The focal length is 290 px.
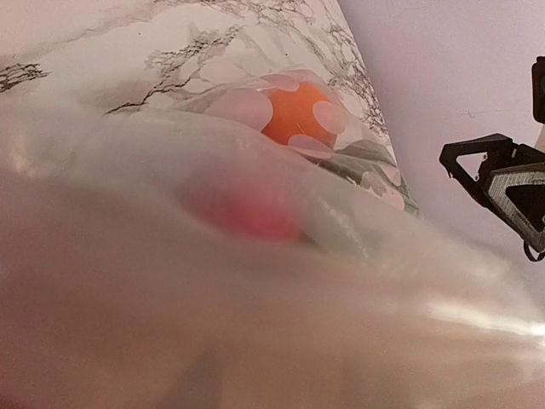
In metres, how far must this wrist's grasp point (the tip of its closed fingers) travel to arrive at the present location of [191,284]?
0.087

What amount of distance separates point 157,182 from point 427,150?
550 mm

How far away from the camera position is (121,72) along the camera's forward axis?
0.158 meters

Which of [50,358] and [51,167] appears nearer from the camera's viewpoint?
[50,358]

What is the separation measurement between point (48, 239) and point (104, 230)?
0.107 feet

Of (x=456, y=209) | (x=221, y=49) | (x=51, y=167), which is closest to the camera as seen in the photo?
(x=51, y=167)

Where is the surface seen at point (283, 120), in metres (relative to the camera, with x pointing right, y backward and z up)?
(0.003, -0.188, 0.061)

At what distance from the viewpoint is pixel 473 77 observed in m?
0.434

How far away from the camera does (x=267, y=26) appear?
0.949 ft

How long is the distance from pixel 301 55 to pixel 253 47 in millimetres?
94

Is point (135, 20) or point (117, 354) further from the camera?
point (135, 20)

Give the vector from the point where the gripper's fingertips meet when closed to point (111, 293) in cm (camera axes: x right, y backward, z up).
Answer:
(-9.0, -3.8, 0.9)

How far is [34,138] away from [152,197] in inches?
3.18

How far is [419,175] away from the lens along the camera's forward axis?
568mm

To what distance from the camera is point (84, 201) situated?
13.5 cm

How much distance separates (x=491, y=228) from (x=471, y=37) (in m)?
0.399

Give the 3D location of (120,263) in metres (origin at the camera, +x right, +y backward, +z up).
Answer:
(-0.087, -0.140, -0.029)

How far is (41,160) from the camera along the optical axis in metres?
0.117

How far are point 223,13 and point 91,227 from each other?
235 millimetres

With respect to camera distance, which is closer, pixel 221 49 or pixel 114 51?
pixel 114 51

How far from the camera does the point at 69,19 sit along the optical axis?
12.7cm

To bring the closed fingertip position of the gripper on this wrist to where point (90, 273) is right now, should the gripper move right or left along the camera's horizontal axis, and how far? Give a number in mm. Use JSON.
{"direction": "left", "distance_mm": 100}

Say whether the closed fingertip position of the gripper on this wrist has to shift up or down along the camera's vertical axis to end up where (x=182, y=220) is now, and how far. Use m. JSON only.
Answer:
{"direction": "up", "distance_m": 0.047}

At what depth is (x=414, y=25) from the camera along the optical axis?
465 mm

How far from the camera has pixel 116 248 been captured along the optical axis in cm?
14.1

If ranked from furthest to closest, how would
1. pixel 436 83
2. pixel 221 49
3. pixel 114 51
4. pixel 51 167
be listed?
pixel 436 83
pixel 221 49
pixel 114 51
pixel 51 167

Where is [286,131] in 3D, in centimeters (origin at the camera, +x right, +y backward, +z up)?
(0.6, -18.8, 5.3)
